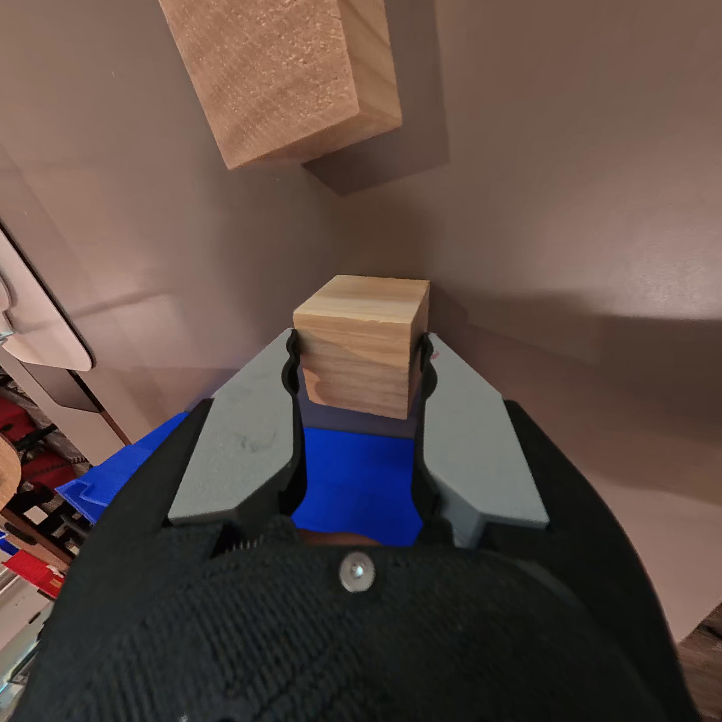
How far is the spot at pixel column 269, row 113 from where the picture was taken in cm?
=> Around 9.1 cm
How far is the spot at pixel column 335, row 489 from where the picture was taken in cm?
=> Around 18.5 cm
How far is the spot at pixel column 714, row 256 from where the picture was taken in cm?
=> Around 11.2 cm
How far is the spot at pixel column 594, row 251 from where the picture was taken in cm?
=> Around 12.3 cm
